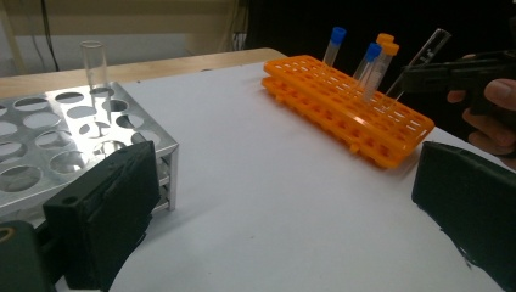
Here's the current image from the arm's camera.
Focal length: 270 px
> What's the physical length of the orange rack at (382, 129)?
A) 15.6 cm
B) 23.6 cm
B
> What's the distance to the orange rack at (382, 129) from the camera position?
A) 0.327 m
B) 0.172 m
A
